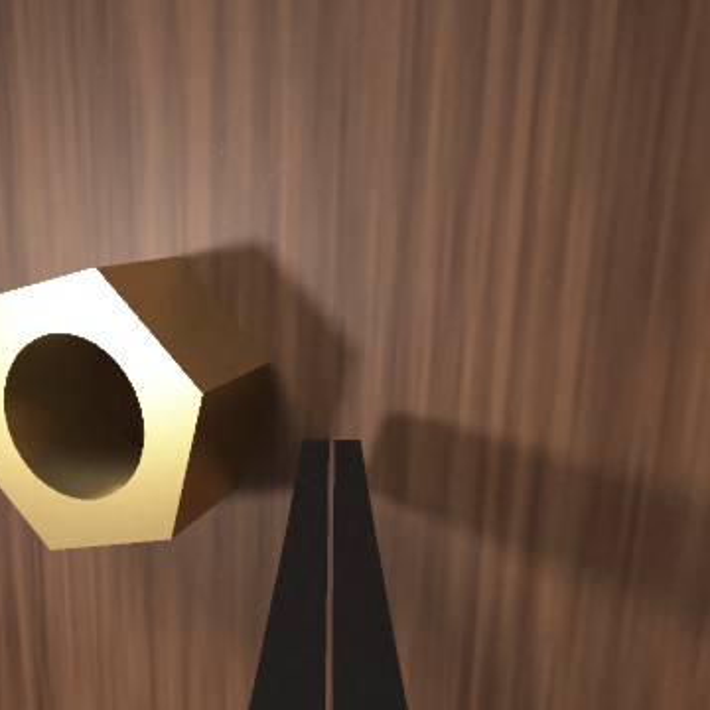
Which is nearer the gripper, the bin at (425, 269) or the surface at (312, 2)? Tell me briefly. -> closer: the bin at (425, 269)
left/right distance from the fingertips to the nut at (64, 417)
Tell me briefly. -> About 1.7 inches to the left, I think.
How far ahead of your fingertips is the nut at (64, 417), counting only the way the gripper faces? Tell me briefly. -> 0.6 inches or so.
